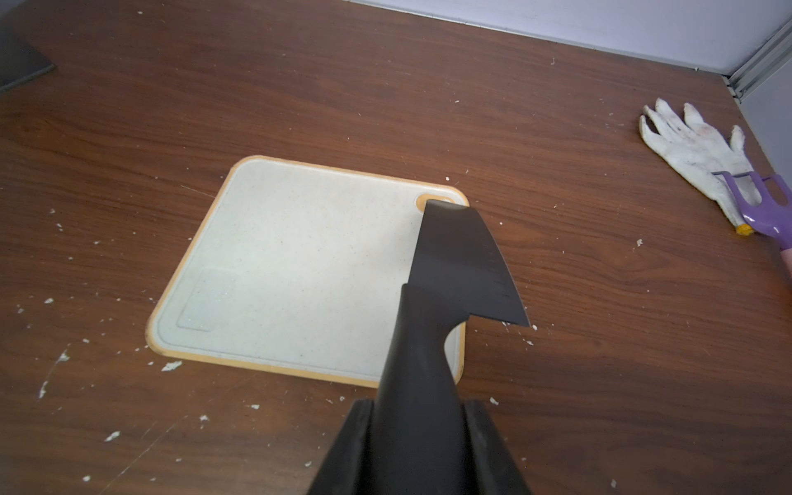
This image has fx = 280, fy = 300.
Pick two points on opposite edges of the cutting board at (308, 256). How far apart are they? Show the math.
Physical span ≈ 21.4 cm
Edges: (290, 374), (323, 166)
Apparent span = √((323 - 290)² + (374 - 166)²) = 211 px
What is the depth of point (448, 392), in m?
0.082
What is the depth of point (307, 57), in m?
0.443
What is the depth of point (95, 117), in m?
0.346
